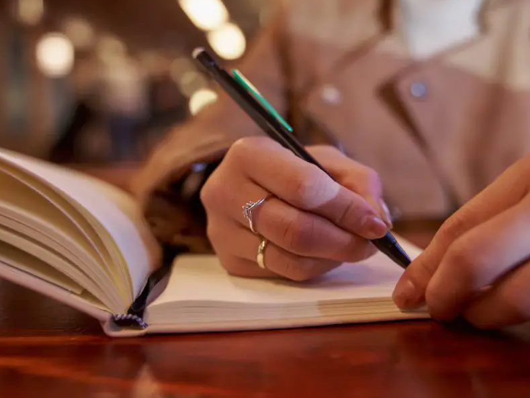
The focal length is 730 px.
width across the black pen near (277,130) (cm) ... 1.0
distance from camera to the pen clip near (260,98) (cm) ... 34.4
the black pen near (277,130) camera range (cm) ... 33.4
